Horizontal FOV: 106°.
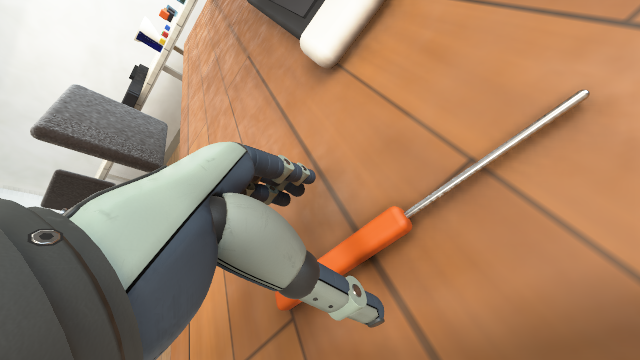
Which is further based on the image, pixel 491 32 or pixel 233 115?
pixel 233 115

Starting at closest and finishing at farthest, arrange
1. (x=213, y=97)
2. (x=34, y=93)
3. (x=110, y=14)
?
(x=213, y=97) < (x=110, y=14) < (x=34, y=93)

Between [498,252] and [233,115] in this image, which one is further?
[233,115]

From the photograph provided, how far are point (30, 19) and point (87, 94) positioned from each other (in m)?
3.059

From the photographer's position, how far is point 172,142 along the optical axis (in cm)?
417.1

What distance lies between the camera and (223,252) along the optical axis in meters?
0.074

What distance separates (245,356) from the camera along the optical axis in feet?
0.736

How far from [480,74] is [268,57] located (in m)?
0.369

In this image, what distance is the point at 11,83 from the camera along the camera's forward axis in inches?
118.11

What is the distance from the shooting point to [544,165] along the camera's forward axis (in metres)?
0.122

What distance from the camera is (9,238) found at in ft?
0.121

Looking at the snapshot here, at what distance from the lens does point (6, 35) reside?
274.4 centimetres

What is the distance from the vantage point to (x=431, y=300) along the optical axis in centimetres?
13.7

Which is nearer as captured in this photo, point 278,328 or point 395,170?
point 395,170

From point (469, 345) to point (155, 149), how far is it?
136.7cm

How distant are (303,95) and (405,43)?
0.134 m

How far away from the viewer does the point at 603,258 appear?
99mm

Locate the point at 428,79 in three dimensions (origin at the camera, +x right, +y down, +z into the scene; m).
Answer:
(0.083, -0.077, 0.186)

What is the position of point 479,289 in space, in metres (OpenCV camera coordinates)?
(0.081, 0.056, 0.124)

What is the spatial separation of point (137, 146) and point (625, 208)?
54.44 inches

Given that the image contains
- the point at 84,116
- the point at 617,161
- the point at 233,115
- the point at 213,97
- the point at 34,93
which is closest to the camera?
the point at 617,161

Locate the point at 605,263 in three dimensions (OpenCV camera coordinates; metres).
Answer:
(0.116, 0.034, 0.099)

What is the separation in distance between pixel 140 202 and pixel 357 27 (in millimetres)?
266
